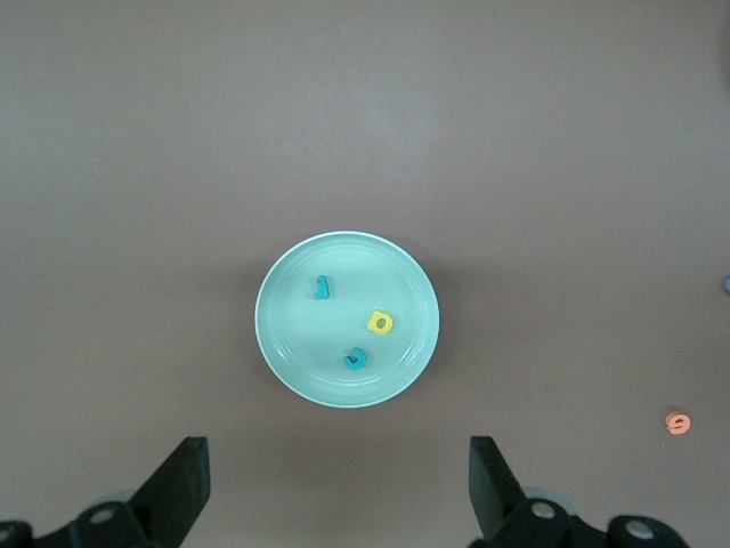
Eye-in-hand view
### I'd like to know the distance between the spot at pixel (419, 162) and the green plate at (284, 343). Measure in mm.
245 mm.

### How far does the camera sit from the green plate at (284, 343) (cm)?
49.4 cm.

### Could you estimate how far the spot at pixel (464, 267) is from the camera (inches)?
19.3 in.

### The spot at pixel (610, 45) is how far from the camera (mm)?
445 mm.

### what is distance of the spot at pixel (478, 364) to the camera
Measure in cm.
51.2 cm.

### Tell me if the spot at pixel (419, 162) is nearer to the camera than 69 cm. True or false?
True.

